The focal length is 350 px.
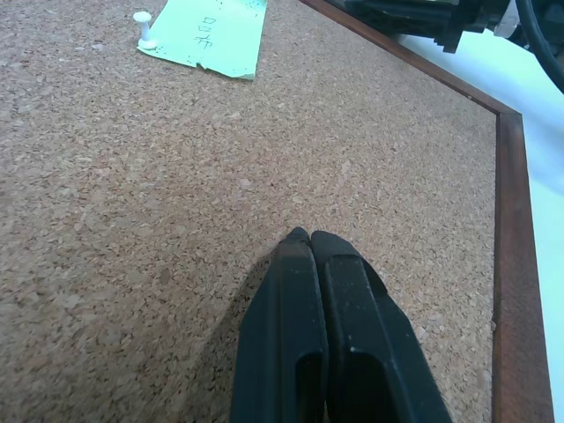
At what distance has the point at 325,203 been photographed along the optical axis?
0.124 meters

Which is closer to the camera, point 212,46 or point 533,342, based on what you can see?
point 533,342

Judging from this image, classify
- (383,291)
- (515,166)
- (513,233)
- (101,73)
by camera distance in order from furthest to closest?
(515,166)
(513,233)
(101,73)
(383,291)

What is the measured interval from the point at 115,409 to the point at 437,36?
10.94 inches

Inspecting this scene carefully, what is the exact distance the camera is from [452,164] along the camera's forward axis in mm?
171

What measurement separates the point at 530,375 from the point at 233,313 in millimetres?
93

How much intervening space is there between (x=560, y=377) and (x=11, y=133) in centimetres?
19.0

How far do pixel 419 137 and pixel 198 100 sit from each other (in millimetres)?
112

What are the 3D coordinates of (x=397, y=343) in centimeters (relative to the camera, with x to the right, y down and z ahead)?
(2.1, 2.3, 6.2)

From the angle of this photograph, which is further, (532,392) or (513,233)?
(513,233)

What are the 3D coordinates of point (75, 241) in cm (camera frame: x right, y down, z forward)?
(-5.1, 0.7, 8.6)

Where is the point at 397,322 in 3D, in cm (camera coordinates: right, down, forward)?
(2.2, 2.1, 6.6)

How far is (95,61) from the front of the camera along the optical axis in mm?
129

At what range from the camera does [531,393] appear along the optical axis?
0.101 m

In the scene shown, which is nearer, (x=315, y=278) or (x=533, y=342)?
(x=315, y=278)

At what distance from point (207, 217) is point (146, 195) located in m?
0.019

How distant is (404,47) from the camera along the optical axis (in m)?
0.251

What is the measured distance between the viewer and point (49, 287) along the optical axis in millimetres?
78

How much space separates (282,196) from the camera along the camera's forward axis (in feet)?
0.389

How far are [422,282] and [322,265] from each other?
2.04 inches

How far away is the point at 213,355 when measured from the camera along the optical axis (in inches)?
3.17

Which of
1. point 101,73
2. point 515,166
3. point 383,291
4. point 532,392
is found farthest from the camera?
point 515,166

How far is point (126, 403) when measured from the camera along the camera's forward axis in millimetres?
70
